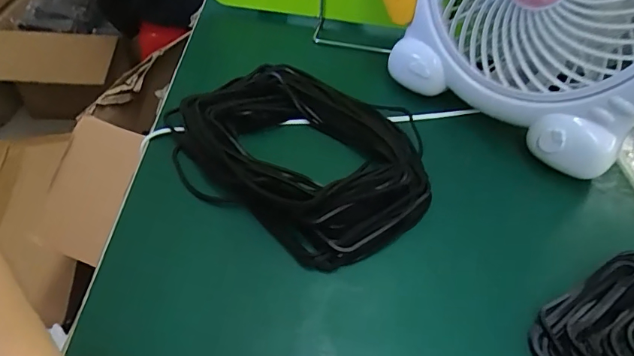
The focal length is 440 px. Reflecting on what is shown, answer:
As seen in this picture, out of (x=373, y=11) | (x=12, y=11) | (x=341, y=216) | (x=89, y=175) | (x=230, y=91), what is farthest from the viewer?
(x=12, y=11)

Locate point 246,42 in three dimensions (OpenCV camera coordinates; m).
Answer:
(-0.091, -0.174, 0.566)

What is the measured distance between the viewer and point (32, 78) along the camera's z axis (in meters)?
1.311

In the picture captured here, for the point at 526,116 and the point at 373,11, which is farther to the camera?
the point at 373,11

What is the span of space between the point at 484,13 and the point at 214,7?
33.5cm

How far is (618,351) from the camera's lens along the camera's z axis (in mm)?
246

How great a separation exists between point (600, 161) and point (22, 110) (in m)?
1.843

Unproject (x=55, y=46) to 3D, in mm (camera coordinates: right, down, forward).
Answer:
(-809, -406, 1366)

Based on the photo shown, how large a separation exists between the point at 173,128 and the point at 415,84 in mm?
219

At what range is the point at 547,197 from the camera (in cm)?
34.2

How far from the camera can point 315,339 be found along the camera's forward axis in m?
0.258

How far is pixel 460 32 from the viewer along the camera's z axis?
0.385 meters

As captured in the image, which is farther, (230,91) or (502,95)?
(230,91)

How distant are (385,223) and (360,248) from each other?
0.087ft

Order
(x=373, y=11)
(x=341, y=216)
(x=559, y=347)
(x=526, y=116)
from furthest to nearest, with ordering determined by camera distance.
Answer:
(x=373, y=11)
(x=526, y=116)
(x=341, y=216)
(x=559, y=347)

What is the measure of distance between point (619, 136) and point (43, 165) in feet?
3.612

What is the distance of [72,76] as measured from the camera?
1.319 m

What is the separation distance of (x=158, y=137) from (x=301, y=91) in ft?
0.428

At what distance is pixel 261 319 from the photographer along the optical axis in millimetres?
272

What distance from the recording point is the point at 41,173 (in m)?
1.021

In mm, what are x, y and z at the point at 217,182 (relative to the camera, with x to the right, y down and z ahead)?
(-75, 3, 331)

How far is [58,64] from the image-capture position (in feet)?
4.395

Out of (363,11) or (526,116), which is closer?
(526,116)
